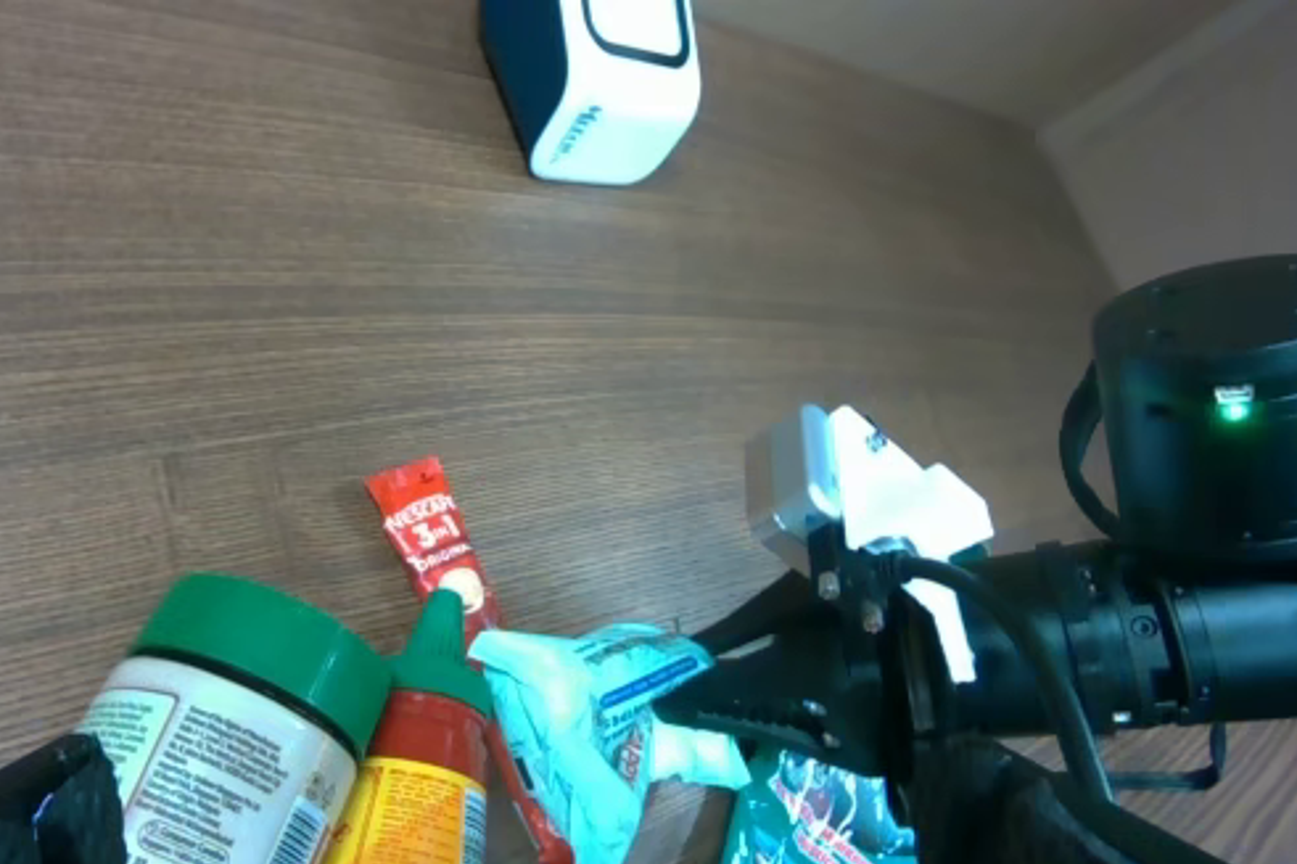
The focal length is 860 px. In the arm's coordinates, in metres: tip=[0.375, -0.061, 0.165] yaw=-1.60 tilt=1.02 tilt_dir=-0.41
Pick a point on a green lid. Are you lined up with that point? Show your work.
Green lid: pixel (225, 619)
Where the gripper would land if lowered straight down: (249, 831)
Error right in the image ≈ -0.010 m
Error up in the image ≈ 0.048 m
Image right, in the arm's axes = (cos(yaw), sin(yaw)) = (cos(-1.60), sin(-1.60)) = (-0.029, -1.000)
Image up, in the arm's axes = (-sin(yaw), cos(yaw)) = (1.000, -0.029)
Move = error right × image right + error up × image up = -0.010 × (-0.029, -1.000) + 0.048 × (1.000, -0.029) = (0.048, 0.009) m
Goal = tip + move = (0.375, -0.061) + (0.048, 0.009) = (0.423, -0.052) m
Length of the move = √(0.048² + 0.009²) = 0.049 m
Lined up (within 0.02 m)? 0.049 ≥ 0.02, so no
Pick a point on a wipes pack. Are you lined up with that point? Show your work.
Wipes pack: pixel (577, 685)
Where the gripper would land if lowered straight down: (249, 831)
Error right in the image ≈ 0.103 m
Error up in the image ≈ 0.049 m
Image right, in the arm's axes = (cos(yaw), sin(yaw)) = (cos(-1.60), sin(-1.60)) = (-0.029, -1.000)
Image up, in the arm's axes = (-sin(yaw), cos(yaw)) = (1.000, -0.029)
Move = error right × image right + error up × image up = 0.103 × (-0.029, -1.000) + 0.049 × (1.000, -0.029) = (0.046, -0.104) m
Goal = tip + move = (0.375, -0.061) + (0.046, -0.104) = (0.421, -0.165) m
Length of the move = √(0.046² + (-0.104)²) = 0.114 m
Lined up (within 0.02 m)? 0.114 ≥ 0.02, so no
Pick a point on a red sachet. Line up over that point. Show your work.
Red sachet: pixel (426, 529)
Where the gripper would land if lowered straight down: (249, 831)
Error right in the image ≈ 0.064 m
Error up in the image ≈ 0.107 m
Image right, in the arm's axes = (cos(yaw), sin(yaw)) = (cos(-1.60), sin(-1.60)) = (-0.029, -1.000)
Image up, in the arm's axes = (-sin(yaw), cos(yaw)) = (1.000, -0.029)
Move = error right × image right + error up × image up = 0.064 × (-0.029, -1.000) + 0.107 × (1.000, -0.029) = (0.105, -0.067) m
Goal = tip + move = (0.375, -0.061) + (0.105, -0.067) = (0.480, -0.128) m
Length of the move = √(0.105² + (-0.067)²) = 0.125 m
Already lined up (within 0.02 m)? 0.125 ≥ 0.02, so no
